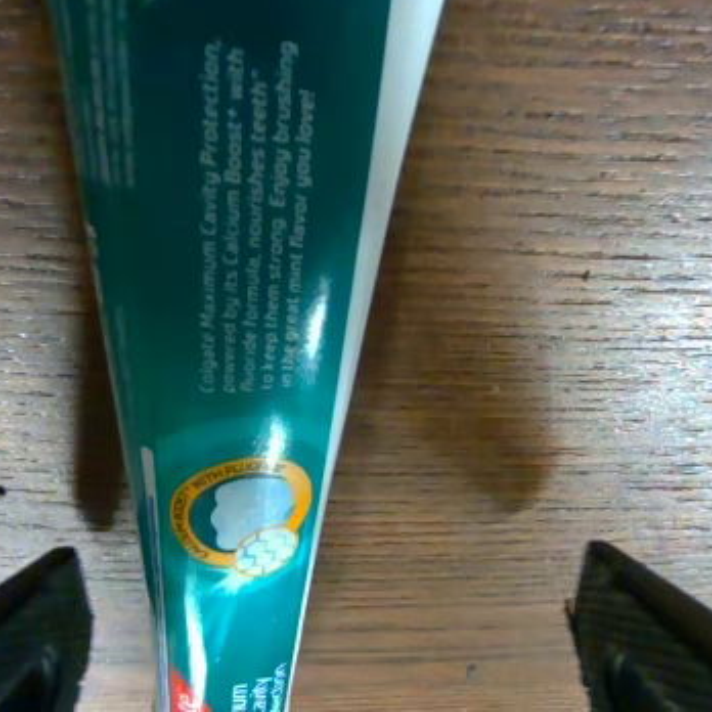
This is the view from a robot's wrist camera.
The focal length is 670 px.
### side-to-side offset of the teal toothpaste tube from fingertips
left 0.005 m

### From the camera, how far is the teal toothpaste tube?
approximately 0.046 m

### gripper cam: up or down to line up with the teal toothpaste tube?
up

